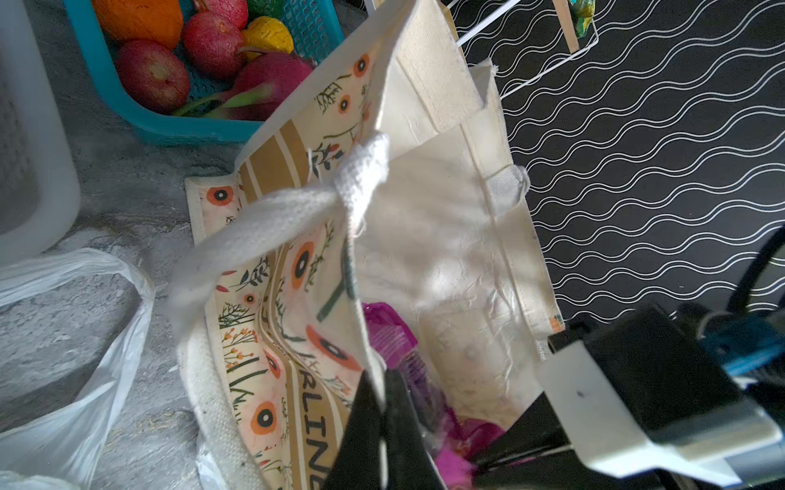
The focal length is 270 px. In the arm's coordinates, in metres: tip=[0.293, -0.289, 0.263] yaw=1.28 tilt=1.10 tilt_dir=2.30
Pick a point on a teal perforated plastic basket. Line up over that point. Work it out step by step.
Teal perforated plastic basket: at (309, 19)
Spot straight below the gripper: (187, 369)
Error right in the picture ≈ 0.028 m
Error up in the picture ≈ 0.405 m
Picture right, in the arm's axes = (cos(yaw), sin(yaw)) = (cos(1.28), sin(1.28)) = (0.287, 0.958)
Picture up, in the arm's axes = (-sin(yaw), cos(yaw)) = (-0.958, 0.287)
Move = error right × picture right + error up × picture up = 0.028 × (0.287, 0.958) + 0.405 × (-0.958, 0.287) = (-0.380, 0.143) m
Goal = tip + move = (0.293, -0.289) + (-0.380, 0.143) = (-0.087, -0.146) m
Length of the move = √((-0.380)² + 0.143²) = 0.406 m
Lined up before moving (within 0.02 m)? 0.406 ≥ 0.02, so no
